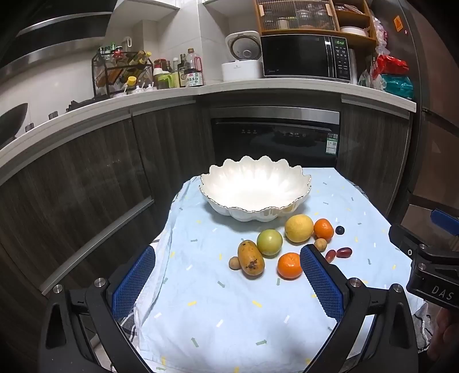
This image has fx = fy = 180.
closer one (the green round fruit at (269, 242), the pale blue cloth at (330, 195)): The green round fruit
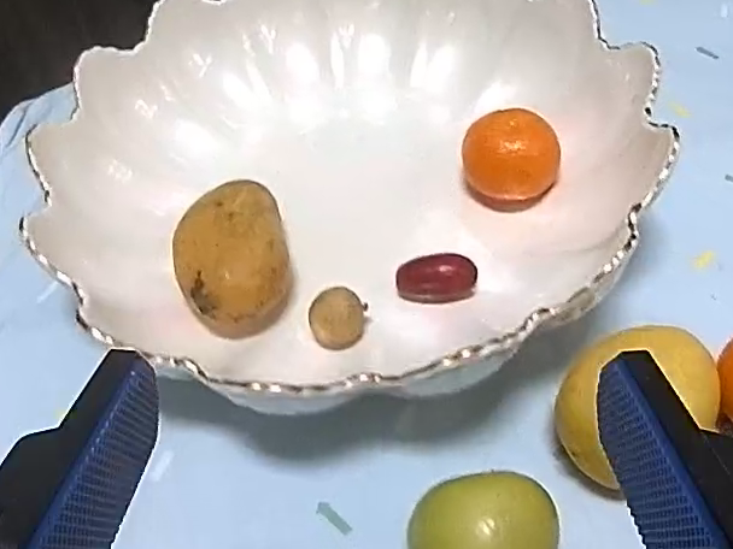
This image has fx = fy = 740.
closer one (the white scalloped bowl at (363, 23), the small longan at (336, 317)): The small longan
